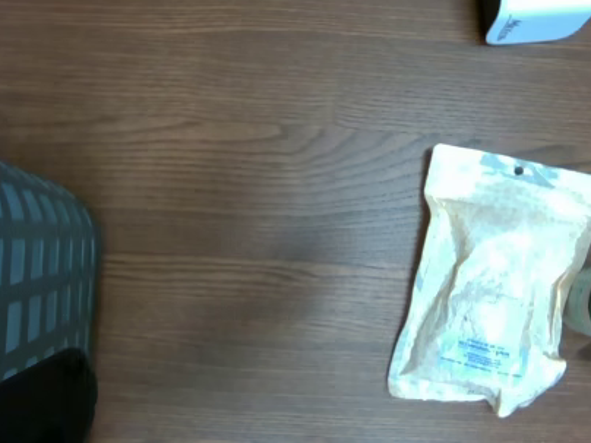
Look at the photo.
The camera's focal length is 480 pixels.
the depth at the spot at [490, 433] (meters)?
0.425
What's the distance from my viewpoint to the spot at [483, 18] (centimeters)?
42.3
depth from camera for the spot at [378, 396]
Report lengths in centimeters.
42.8
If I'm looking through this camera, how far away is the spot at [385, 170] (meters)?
0.430
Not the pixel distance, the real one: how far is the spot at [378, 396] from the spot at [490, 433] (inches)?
4.4
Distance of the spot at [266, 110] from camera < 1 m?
yes
